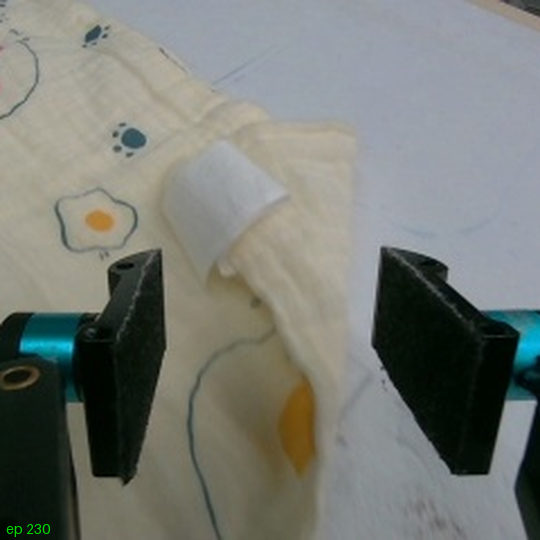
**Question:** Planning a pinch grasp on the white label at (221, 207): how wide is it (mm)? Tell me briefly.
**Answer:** 37 mm or so.

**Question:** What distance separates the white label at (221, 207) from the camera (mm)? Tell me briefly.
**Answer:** About 166 mm.

